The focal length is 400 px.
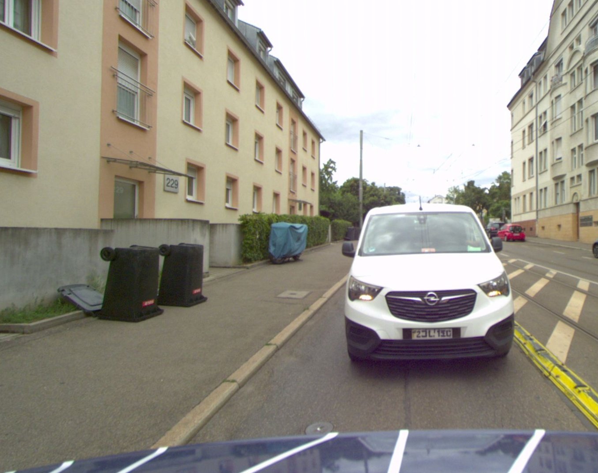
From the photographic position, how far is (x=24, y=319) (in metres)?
6.42

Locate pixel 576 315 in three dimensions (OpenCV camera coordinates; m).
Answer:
(4.75, 1.38, 5.98)

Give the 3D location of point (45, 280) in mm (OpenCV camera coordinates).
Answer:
(-3314, 598, 6726)

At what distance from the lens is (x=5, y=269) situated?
6177 millimetres

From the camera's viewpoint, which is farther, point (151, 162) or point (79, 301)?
point (151, 162)

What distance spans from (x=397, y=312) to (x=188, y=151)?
12.7m

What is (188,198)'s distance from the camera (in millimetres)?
15830

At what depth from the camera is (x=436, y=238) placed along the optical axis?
18.6 ft

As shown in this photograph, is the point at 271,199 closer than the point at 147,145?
No

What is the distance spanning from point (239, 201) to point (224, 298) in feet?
34.9

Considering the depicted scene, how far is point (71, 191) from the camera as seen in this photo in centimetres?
1045

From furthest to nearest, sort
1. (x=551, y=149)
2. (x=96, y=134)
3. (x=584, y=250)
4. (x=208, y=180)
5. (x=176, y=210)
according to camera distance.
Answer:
(x=551, y=149)
(x=584, y=250)
(x=208, y=180)
(x=176, y=210)
(x=96, y=134)

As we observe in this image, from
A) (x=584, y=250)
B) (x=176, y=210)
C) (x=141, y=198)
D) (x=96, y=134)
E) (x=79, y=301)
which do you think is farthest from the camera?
(x=584, y=250)

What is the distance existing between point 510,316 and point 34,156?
955 centimetres

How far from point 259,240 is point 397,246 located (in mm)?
7951

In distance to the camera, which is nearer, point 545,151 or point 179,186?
point 179,186

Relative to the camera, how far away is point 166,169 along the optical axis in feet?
45.2

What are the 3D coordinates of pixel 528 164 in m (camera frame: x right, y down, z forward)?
(22.29, -7.06, 34.78)

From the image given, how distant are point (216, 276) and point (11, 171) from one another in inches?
181

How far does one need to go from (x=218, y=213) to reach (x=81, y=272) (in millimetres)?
9782

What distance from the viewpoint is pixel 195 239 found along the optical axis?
33.0ft

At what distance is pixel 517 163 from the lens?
126ft

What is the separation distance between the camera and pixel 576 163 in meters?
24.7
